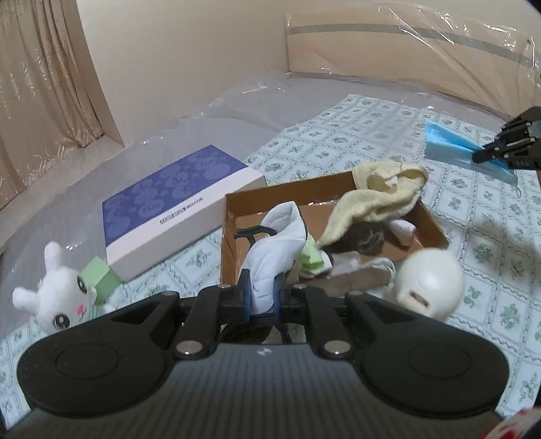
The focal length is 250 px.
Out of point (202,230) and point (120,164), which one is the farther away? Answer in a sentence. Point (120,164) is the farther one.
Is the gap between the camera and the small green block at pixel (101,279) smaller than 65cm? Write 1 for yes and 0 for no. 1
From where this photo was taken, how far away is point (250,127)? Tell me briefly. Looks like 86.4cm.
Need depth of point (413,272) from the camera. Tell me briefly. Roughly 15.9cm.
